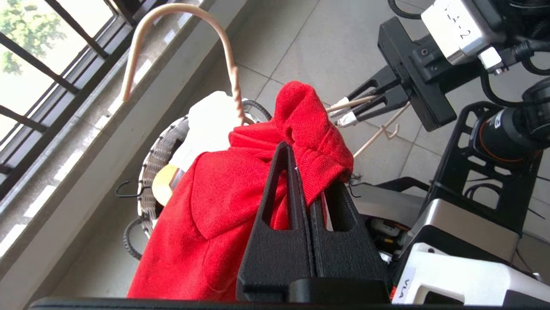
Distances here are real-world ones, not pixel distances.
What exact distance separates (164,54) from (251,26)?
1.634 feet

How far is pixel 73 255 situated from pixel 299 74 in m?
1.044

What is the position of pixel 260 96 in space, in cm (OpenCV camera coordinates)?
(-6.0, -24.3, 111.1)

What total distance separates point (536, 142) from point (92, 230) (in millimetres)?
1199

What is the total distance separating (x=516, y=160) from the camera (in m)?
0.488

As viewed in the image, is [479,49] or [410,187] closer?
[479,49]

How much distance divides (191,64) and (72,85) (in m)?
0.403

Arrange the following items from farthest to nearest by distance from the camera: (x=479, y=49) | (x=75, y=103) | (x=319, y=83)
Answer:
(x=319, y=83), (x=75, y=103), (x=479, y=49)

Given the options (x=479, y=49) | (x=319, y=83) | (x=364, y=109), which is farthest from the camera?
(x=319, y=83)

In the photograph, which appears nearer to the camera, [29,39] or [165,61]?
[29,39]

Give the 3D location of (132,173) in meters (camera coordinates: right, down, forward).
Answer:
(-0.525, 0.059, 1.020)

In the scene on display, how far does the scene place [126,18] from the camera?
31.10 inches

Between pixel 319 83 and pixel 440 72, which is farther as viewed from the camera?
pixel 319 83

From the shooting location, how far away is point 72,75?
2.533 ft

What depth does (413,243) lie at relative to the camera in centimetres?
49.7

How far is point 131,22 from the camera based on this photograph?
2.677 ft

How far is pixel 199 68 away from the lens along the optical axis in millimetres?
1089

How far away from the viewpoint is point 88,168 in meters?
0.805

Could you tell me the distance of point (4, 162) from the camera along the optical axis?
693 mm

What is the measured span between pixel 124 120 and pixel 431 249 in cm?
86.1

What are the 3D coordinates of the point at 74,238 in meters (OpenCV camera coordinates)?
(-0.653, 0.263, 0.894)

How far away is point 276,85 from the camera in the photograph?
1122 mm

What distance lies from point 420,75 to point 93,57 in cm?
88.0
